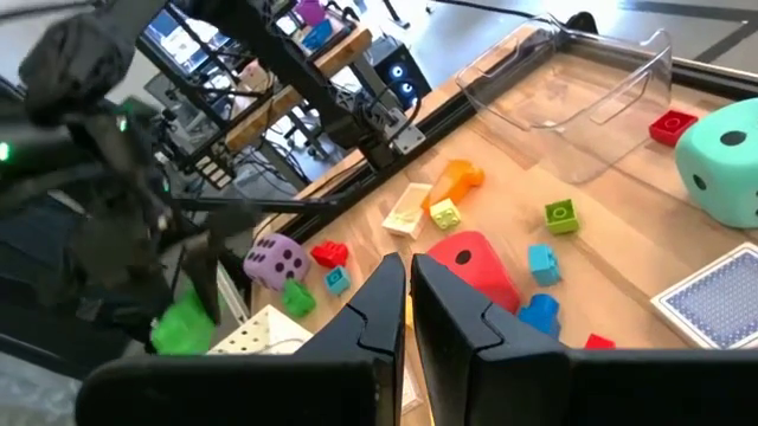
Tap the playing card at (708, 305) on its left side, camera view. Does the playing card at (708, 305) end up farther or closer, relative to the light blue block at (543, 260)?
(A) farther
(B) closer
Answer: A
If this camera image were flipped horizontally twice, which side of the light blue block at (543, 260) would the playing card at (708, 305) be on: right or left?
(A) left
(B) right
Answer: B
